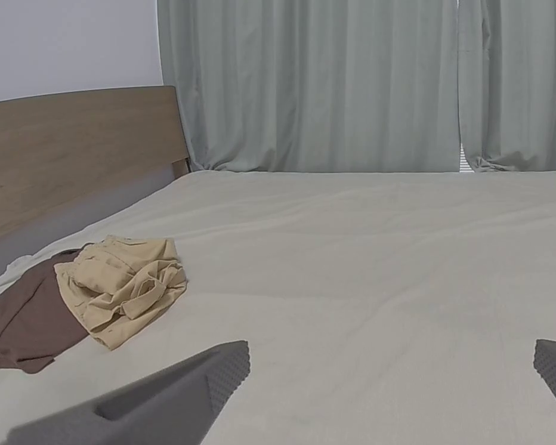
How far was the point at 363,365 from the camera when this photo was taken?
1.379 feet

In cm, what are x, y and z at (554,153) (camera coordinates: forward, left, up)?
(103.2, -127.3, 31.3)

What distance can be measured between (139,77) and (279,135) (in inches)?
31.09

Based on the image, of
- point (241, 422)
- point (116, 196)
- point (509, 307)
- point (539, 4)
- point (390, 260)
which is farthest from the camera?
point (116, 196)

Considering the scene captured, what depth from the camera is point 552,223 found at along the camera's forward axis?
0.64m

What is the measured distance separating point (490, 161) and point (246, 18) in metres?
1.37

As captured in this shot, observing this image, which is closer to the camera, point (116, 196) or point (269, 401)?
point (269, 401)

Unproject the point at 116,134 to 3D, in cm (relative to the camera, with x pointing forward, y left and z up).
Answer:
(133.2, 72.6, 35.6)

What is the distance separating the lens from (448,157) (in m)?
1.25

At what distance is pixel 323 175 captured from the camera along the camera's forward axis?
1.43 meters

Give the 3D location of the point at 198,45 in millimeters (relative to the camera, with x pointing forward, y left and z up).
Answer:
(1489, 457, 875)

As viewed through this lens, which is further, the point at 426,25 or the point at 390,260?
the point at 426,25

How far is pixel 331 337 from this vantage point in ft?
1.60

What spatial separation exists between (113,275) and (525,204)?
1151mm

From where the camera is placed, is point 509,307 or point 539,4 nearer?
point 509,307

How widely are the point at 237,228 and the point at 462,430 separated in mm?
785

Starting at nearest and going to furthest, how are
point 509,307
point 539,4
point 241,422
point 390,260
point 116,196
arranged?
1. point 241,422
2. point 509,307
3. point 390,260
4. point 539,4
5. point 116,196

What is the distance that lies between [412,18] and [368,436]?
142.1 cm

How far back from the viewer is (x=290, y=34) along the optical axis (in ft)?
4.38

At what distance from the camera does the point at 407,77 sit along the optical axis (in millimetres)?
1183

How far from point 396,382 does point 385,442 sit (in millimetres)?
90

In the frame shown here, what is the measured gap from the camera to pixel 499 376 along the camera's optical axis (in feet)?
1.05

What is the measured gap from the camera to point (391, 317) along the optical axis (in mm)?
493
